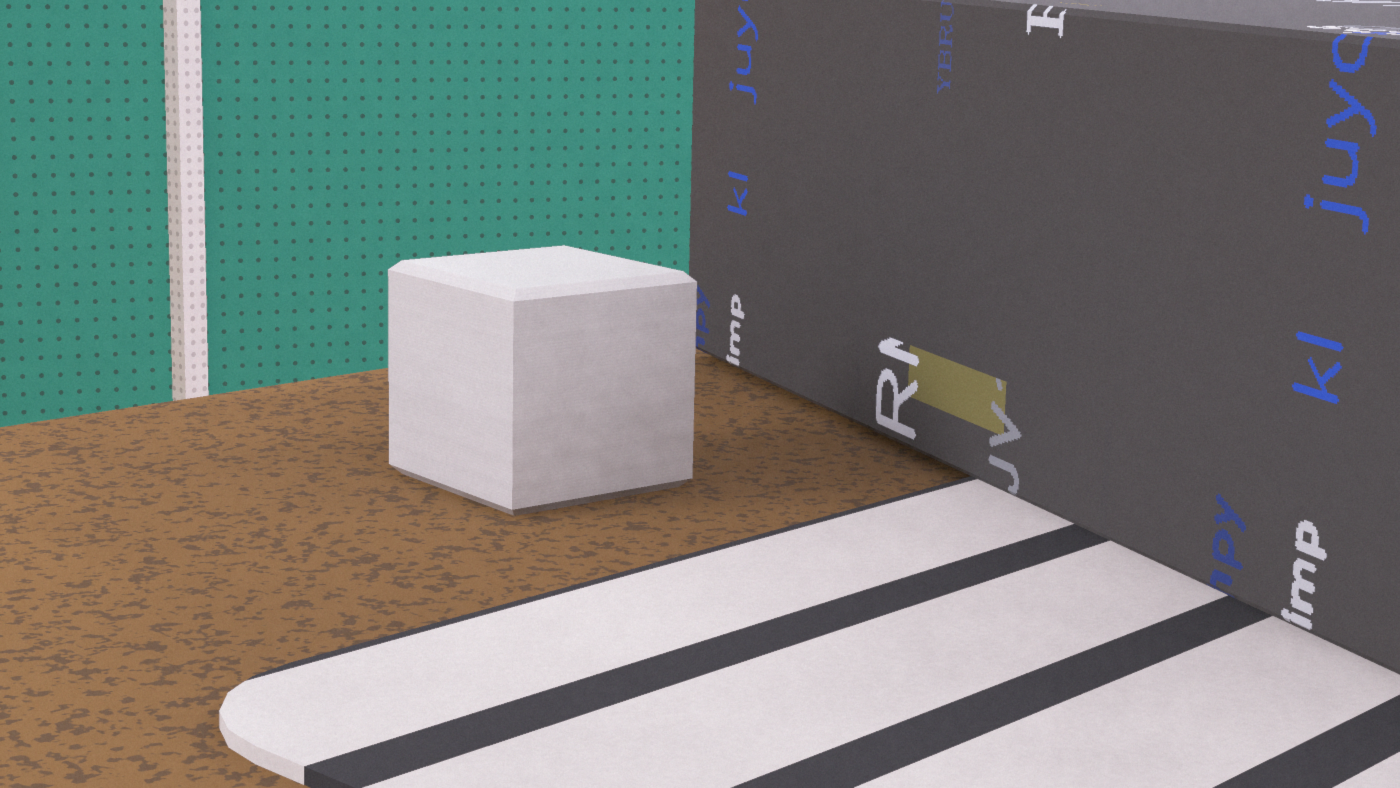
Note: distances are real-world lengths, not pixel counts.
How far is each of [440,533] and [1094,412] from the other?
79mm

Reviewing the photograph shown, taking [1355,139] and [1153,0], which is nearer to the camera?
[1355,139]

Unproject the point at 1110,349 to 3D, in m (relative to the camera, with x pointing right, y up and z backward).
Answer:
(0.048, 0.005, -0.274)

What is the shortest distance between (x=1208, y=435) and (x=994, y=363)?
4.6 cm

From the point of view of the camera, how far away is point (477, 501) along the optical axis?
0.969 ft

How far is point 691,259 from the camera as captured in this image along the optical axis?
1.272ft

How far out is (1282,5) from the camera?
0.301 meters

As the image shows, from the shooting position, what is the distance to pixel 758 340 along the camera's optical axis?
36.5 centimetres

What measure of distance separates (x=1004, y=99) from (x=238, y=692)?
12.7cm

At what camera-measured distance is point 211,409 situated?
0.344m

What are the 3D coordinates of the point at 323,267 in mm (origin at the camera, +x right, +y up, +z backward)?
(-511, 172, -3183)

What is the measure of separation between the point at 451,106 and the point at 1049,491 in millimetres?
2966

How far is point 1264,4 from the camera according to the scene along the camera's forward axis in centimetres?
30.3

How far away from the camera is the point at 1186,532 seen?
262 mm

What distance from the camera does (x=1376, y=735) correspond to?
0.214 metres

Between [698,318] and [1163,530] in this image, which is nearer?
[1163,530]

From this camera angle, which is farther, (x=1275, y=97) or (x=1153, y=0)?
(x=1153, y=0)
